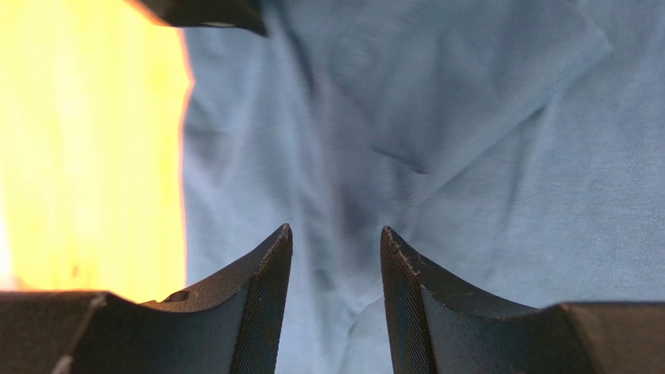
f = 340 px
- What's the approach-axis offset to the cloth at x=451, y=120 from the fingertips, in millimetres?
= 44
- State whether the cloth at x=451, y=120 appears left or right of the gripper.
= right
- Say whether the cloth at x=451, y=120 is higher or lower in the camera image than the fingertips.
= higher
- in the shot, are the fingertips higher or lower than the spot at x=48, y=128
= lower
